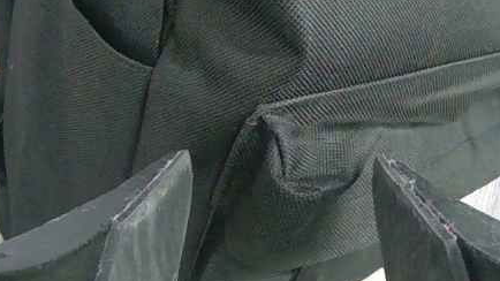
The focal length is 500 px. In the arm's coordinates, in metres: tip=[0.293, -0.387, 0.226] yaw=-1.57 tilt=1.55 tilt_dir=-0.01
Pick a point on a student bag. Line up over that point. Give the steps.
Student bag: pixel (341, 1)
Spot straight below the gripper: (278, 166)
Gap right in the image ~ 0.001 m
Gap up in the image ~ 0.029 m
Image right, in the arm's axes = (cos(yaw), sin(yaw)) = (cos(-1.57), sin(-1.57)) = (0.001, -1.000)
Image up, in the arm's axes = (-sin(yaw), cos(yaw)) = (1.000, 0.001)
Move = gap right * image right + gap up * image up = 0.001 * (0.001, -1.000) + 0.029 * (1.000, 0.001) = (0.029, -0.001) m
Target = tip + move = (0.293, -0.387) + (0.029, -0.001) = (0.322, -0.388) m
Length of the move = sqrt(0.029**2 + (-0.001)**2) = 0.029 m
Lined up before moving (within 0.02 m)? 0.029 >= 0.02, so no
